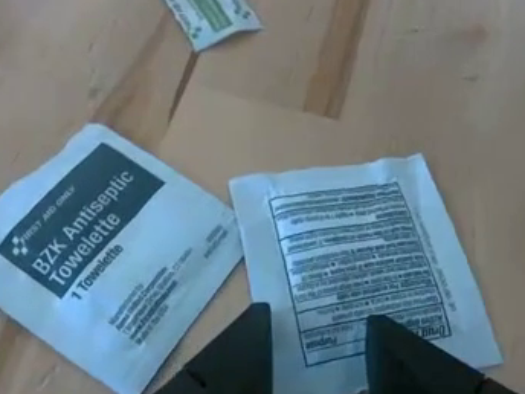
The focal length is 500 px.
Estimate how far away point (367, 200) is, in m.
0.12
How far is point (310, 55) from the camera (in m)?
0.14
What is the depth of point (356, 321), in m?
0.11
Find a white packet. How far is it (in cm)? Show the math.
Position in the image: (365, 275)
Edges: (251, 296), (462, 252)
Size in pixels = √((462 − 251)² + (296 − 252)²) = 216 px
Actual size ≈ 5.2 cm
Distance from the camera = focal length × actual size / size in pixels = 500 × 5.2 / 216 = 12.0 cm
